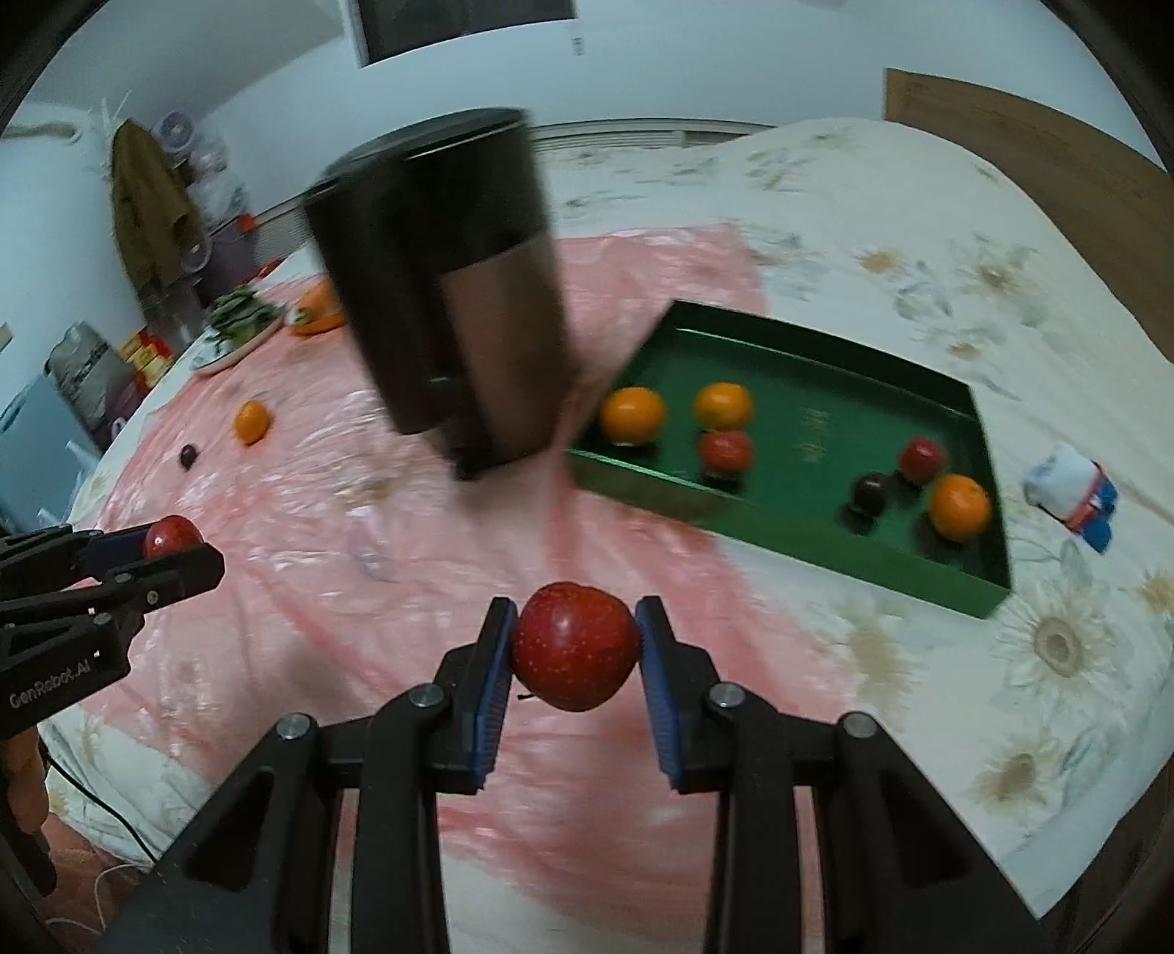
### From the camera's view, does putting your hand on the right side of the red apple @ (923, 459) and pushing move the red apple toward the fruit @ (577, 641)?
Yes

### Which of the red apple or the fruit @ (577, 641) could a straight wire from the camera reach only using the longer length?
The red apple

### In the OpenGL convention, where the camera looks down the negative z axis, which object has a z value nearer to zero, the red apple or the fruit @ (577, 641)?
The fruit

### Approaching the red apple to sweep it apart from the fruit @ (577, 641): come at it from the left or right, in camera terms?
Left

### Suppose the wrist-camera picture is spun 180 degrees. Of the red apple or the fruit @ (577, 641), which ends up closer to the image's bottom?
The red apple

